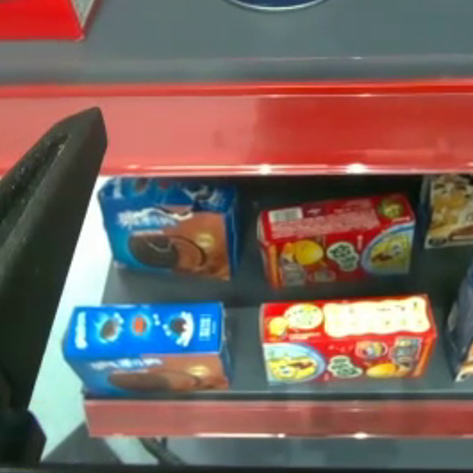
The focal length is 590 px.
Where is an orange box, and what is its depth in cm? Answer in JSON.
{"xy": [347, 338], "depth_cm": 52.7}
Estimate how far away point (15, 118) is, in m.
0.252
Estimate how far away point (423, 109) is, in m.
0.248
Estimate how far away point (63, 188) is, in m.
0.103
